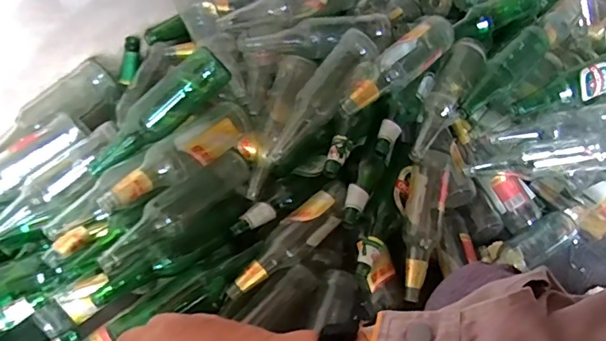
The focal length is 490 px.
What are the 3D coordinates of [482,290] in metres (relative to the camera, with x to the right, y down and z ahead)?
(0.120, 0.080, 0.312)

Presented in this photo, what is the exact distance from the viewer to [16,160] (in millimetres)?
904

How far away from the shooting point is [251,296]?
87.8cm

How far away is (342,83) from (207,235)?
34.6 cm

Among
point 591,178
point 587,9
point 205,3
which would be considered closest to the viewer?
point 591,178

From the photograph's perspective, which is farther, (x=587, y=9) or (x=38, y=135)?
(x=587, y=9)

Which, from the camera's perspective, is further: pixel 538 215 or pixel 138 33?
pixel 138 33

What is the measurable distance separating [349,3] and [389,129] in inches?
10.63

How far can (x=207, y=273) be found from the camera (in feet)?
2.871

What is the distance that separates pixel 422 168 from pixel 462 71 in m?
0.197

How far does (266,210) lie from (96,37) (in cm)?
45.4

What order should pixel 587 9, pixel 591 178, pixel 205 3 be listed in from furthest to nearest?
pixel 587 9 → pixel 205 3 → pixel 591 178

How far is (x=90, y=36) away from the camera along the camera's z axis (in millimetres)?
973

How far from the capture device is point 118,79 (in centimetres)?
102.6

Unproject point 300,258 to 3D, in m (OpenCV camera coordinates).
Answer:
(0.001, 0.156, 0.871)

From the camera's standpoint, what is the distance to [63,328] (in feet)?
2.820

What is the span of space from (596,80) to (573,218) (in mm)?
270

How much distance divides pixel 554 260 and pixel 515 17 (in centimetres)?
51.7

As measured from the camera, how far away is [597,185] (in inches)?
33.74

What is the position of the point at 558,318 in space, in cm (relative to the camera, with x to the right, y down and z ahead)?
(15.4, 9.0, 27.4)

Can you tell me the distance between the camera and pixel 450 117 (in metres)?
0.836

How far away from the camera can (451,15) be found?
3.476ft

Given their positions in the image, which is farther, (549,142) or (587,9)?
(587,9)
